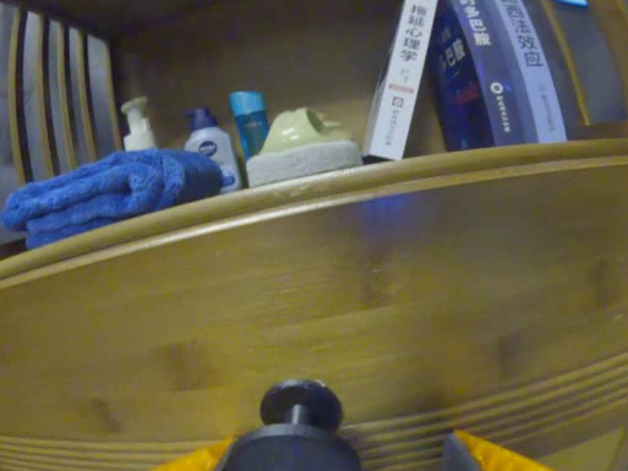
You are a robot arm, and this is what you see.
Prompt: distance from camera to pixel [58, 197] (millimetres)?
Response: 270 millimetres

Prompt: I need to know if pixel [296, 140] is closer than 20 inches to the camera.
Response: Yes

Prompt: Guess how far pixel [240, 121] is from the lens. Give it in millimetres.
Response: 468 millimetres

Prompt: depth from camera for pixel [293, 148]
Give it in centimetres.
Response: 24.7 centimetres

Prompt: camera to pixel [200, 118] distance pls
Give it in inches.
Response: 19.2 inches

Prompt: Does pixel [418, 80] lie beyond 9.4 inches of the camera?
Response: Yes

